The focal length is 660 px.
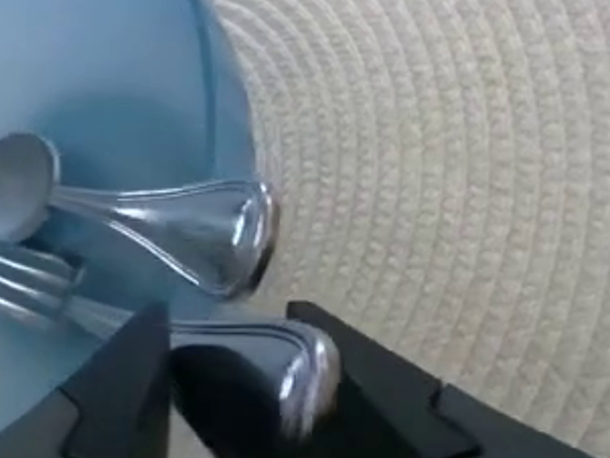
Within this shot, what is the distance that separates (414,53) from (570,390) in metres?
0.090

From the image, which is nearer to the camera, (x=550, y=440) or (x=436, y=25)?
(x=550, y=440)

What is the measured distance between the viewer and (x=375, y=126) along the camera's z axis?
18.2cm

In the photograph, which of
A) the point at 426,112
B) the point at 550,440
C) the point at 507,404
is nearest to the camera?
the point at 550,440

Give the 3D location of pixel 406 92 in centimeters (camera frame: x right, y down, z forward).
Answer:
(2.6, -3.6, 18.1)

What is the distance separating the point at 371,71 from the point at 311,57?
2.0 cm

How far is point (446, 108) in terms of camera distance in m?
0.175

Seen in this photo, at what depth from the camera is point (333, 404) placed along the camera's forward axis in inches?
3.38

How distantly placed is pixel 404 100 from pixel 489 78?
0.021 metres

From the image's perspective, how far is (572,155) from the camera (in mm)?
162

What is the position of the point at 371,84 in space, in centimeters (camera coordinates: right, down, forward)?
(1.7, -3.9, 18.5)

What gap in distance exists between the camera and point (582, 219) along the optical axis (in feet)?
0.518

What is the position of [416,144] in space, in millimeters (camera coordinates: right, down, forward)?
(27, -22, 177)

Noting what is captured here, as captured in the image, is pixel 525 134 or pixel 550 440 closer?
pixel 550 440

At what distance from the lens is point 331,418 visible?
8.7 centimetres

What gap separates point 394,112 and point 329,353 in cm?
10.6

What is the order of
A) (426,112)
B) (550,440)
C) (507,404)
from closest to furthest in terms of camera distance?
(550,440), (507,404), (426,112)

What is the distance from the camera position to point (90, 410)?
6.6cm

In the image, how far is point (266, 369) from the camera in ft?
0.278

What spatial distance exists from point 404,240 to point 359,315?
0.022m

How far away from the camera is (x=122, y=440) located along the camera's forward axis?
6.1 centimetres

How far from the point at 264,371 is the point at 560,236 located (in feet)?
0.318
